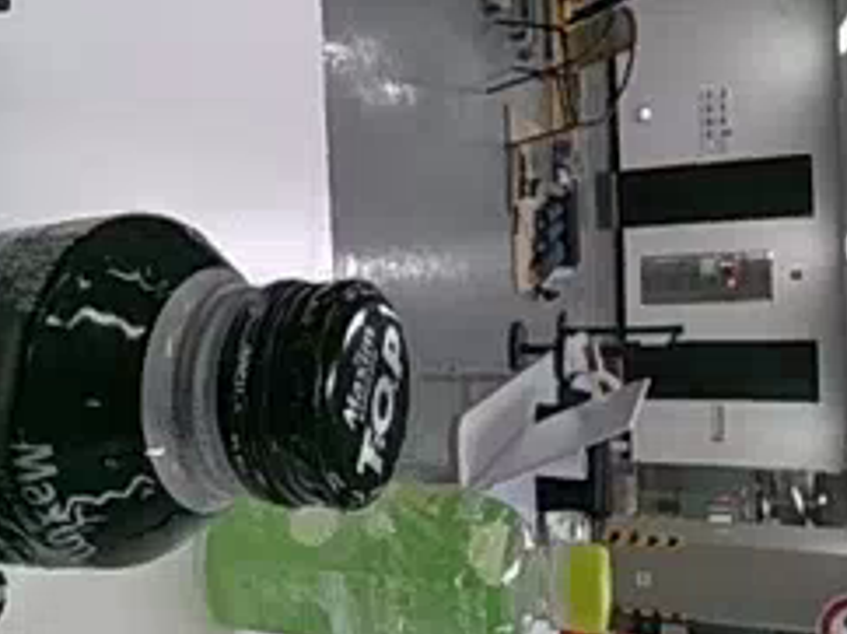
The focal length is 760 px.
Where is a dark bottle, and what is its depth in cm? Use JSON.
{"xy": [26, 394], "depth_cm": 11.4}
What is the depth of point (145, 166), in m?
0.277
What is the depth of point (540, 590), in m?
0.268
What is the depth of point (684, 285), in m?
7.992
